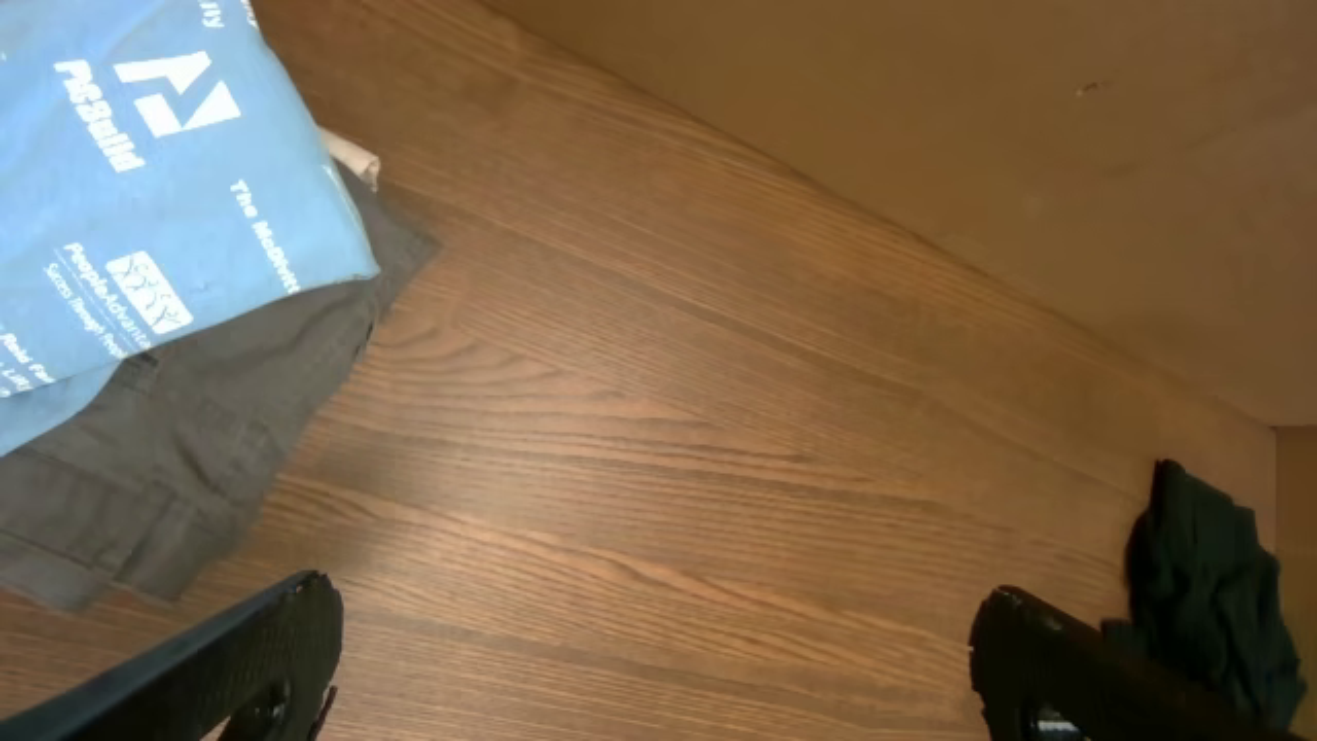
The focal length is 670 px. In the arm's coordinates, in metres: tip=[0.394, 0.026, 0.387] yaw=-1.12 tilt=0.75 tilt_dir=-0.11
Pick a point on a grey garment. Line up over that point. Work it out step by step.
Grey garment: pixel (134, 486)
Spot straight below the gripper: (396, 506)
Gap right in the image: about -0.130 m
Gap up in the image: about 0.013 m
Image right, in the arm's axes = (cos(yaw), sin(yaw)) = (cos(-1.12), sin(-1.12)) = (0.436, -0.900)
Image up, in the arm's axes = (-sin(yaw), cos(yaw)) = (0.900, 0.436)
Move = gap right * image right + gap up * image up = -0.130 * (0.436, -0.900) + 0.013 * (0.900, 0.436) = (-0.045, 0.123) m
Goal = tip + move = (0.394, 0.026) + (-0.045, 0.123) = (0.349, 0.149) m
Length of the move = sqrt((-0.045)^2 + 0.123^2) = 0.131 m
Already lined up (within 0.02 m)? 0.131 >= 0.02, so no
